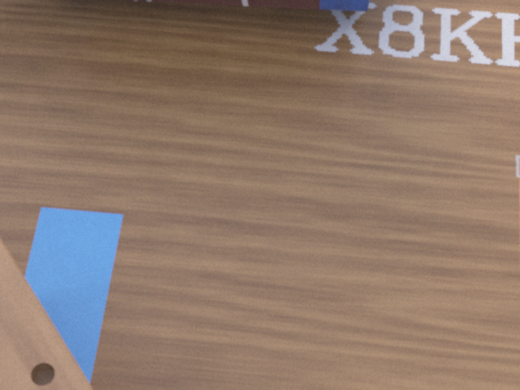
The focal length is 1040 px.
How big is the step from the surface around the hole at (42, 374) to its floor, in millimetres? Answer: Approx. 4 mm.
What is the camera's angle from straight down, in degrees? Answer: Approx. 30 degrees.
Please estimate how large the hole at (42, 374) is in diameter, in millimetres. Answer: Approx. 6 mm.
